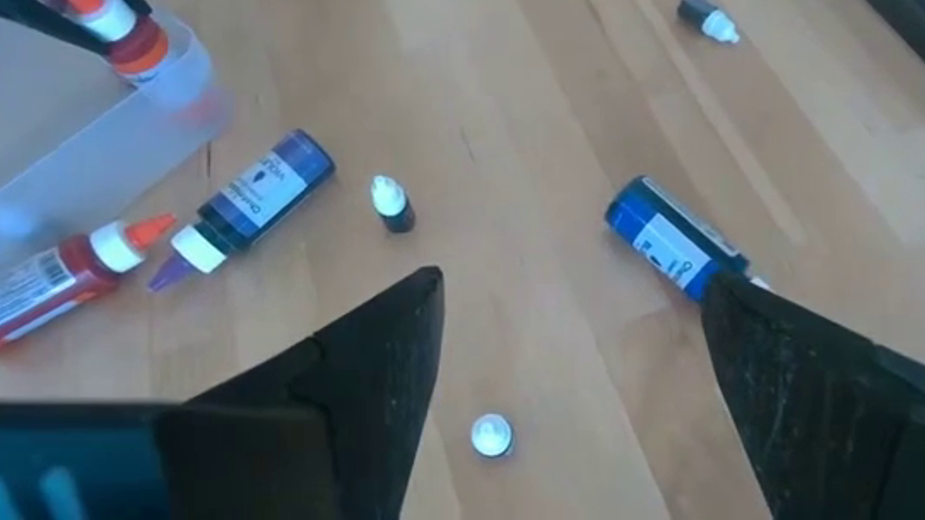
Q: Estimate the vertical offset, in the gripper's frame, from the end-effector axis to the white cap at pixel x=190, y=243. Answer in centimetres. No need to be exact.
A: The gripper's vertical error to the white cap at pixel x=190, y=243, expressed in its own frame, is 7 cm down.
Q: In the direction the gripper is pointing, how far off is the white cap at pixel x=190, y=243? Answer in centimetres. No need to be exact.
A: About 19 cm, forward only.
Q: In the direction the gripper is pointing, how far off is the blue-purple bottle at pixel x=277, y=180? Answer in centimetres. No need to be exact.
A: About 21 cm, forward only.
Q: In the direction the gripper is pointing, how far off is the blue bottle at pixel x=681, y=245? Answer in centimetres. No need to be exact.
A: About 17 cm, forward only.
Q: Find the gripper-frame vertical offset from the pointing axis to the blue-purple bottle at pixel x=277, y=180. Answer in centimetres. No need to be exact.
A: The up/down move of the end effector in its own frame that lines it up with the blue-purple bottle at pixel x=277, y=180 is 4 cm down.
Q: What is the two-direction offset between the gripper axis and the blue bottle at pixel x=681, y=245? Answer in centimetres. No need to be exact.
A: To center the blue bottle at pixel x=681, y=245 on the tool axis, the gripper moves 7 cm to the right and 6 cm down.
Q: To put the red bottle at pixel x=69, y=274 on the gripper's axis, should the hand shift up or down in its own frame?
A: To aim directly at the red bottle at pixel x=69, y=274, the end effector must shift, in its own frame, down.
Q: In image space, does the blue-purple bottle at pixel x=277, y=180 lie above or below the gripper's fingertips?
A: The blue-purple bottle at pixel x=277, y=180 appears above the gripper's fingertips in the 2D image.
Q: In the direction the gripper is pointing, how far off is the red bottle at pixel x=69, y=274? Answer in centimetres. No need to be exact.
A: About 17 cm, forward only.
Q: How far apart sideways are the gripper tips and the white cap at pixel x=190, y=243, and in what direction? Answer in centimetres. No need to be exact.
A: For the white cap at pixel x=190, y=243: 19 cm to the left.
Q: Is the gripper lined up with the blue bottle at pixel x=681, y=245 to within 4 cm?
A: No
